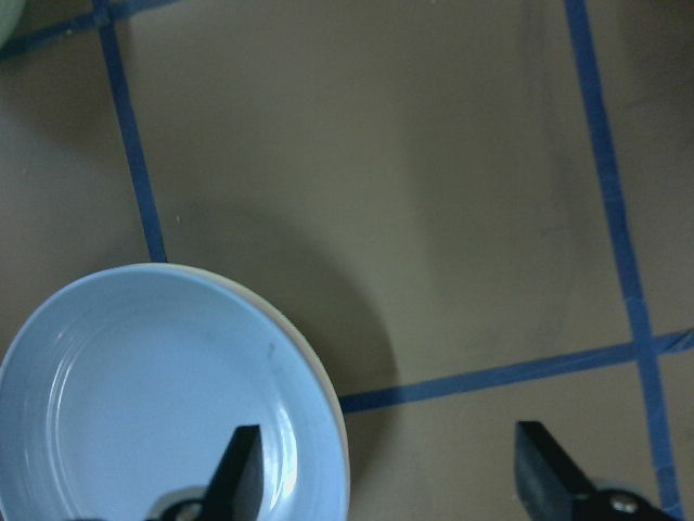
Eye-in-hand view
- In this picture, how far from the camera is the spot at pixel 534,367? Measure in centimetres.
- Depth: 26.4 cm.
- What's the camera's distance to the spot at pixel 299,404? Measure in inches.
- Its depth is about 10.6 in.
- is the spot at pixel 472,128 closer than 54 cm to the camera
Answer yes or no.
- yes
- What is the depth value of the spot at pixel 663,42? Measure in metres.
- That's 0.244 m.
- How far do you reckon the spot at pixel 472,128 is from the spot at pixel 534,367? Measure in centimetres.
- It comes to 12.8 cm.
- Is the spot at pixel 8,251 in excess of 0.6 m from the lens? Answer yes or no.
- no
